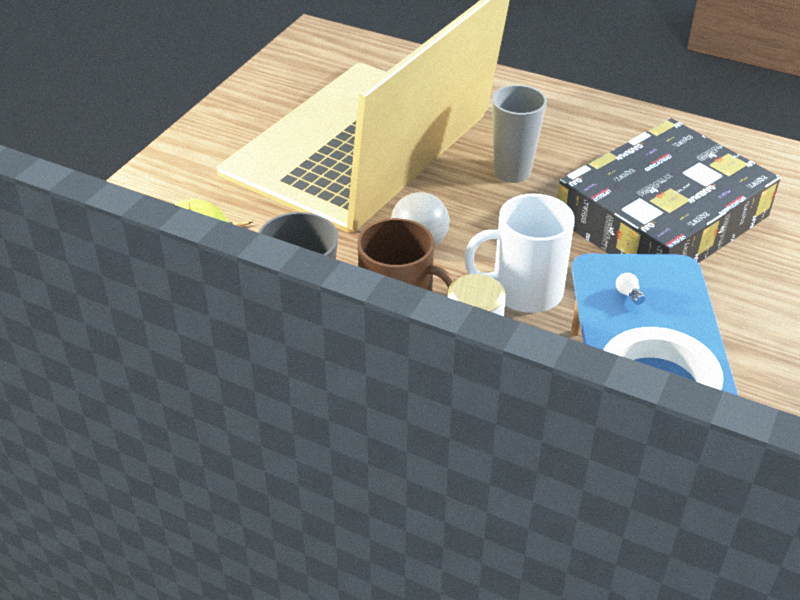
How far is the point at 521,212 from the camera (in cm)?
116.4

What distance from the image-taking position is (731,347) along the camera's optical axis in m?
1.128

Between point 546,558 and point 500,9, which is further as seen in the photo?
point 500,9

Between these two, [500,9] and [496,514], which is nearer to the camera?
[496,514]

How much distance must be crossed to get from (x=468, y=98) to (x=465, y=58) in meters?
0.080

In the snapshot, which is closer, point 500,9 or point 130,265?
point 130,265

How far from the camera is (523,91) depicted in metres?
1.308

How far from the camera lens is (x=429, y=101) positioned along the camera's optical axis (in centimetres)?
126.5

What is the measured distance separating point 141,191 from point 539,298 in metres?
0.514

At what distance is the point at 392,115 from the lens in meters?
1.196

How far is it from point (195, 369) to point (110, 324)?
5.6 cm

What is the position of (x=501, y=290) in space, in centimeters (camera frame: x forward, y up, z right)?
(99.3, 0.9, 9.4)

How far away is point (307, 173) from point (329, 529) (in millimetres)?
764

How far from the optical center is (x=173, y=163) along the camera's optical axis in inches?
53.72

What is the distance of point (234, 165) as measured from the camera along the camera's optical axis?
134.2 cm

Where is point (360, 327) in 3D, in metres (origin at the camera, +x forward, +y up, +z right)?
(0.499, -0.013, -0.018)

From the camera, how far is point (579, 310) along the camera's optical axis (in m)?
1.036

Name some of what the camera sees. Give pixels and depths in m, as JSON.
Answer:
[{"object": "laptop", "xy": [386, 125], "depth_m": 1.195}, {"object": "mug", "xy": [529, 258], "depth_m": 1.114}]
